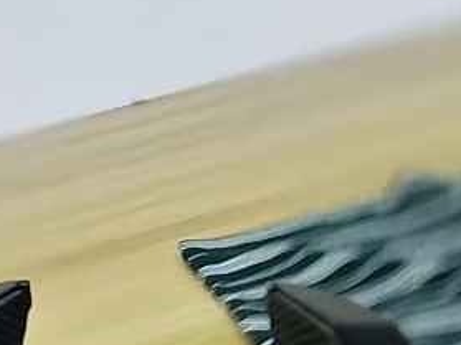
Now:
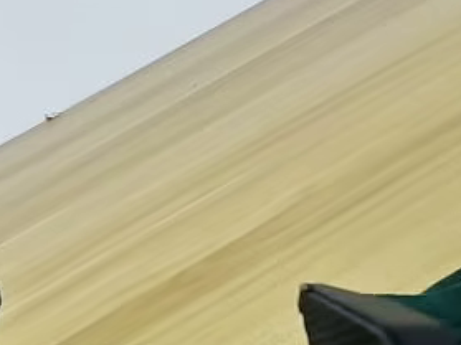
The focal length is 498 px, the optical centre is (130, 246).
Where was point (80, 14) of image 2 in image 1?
[175, 4]
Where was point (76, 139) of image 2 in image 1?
[148, 108]
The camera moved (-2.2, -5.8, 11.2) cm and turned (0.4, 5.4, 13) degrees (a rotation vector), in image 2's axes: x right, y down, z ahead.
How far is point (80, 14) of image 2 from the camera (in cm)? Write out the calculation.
In image 1: (175, 4)
Lens distortion: small
Without the rotation = (175, 4) rotated by (-0.4, -5.4, -13) degrees = (73, 9)
Shift in x = 73 - 80 = -7 px, too small to triangulate
Depth by eye ≈ 64.3 cm
